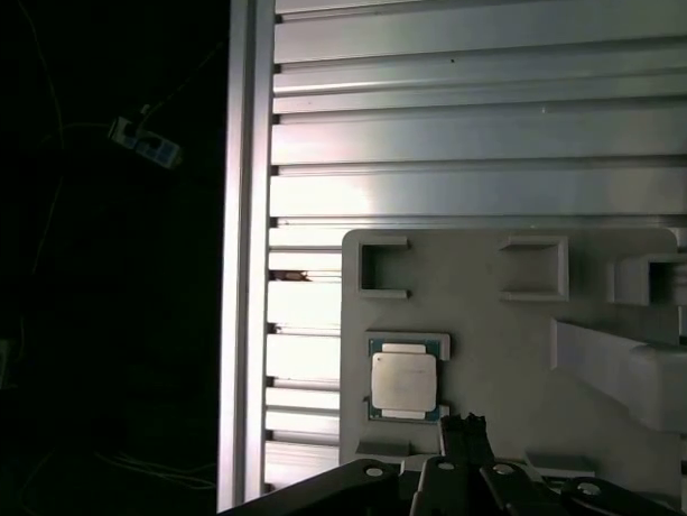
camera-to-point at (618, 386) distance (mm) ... 184
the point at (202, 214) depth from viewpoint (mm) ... 1251
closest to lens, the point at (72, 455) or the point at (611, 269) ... point at (611, 269)
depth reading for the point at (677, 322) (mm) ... 277
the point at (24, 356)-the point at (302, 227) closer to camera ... point at (302, 227)
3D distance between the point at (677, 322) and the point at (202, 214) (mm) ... 1159
